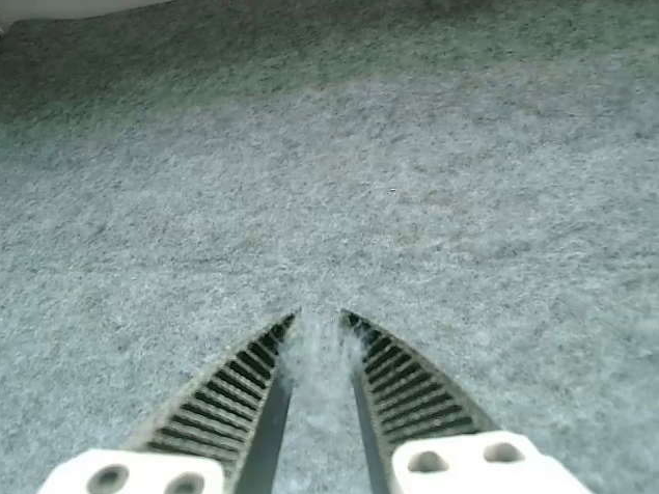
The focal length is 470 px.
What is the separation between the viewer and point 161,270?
0.252 metres

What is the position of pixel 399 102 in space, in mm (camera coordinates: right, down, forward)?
(41, -86, 279)

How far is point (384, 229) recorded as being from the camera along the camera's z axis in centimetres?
22.9

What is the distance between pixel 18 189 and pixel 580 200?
35.4cm

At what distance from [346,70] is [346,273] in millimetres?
157

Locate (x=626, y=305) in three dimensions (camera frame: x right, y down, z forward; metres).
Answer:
(0.113, 0.022, 0.180)

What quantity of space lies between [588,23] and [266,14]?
0.235 meters

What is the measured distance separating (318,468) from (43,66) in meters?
0.445

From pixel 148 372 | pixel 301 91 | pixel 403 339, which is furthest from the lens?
pixel 301 91

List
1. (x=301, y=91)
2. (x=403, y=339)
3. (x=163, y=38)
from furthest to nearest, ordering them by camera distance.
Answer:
(x=163, y=38)
(x=301, y=91)
(x=403, y=339)

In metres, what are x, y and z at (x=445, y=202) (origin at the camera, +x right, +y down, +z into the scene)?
(0.057, -0.021, 0.228)

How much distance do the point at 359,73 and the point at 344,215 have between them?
11.6 cm

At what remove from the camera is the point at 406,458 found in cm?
7.7

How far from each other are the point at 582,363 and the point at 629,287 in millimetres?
38

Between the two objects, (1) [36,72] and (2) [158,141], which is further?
(1) [36,72]

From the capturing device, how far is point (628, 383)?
0.542 feet

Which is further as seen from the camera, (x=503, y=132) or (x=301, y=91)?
(x=301, y=91)

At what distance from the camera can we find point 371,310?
0.206 metres

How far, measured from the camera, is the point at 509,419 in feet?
0.552

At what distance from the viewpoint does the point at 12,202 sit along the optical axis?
323mm

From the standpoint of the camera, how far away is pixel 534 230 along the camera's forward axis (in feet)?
0.682

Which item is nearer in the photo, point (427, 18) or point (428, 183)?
point (428, 183)

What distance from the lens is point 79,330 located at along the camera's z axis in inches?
9.57
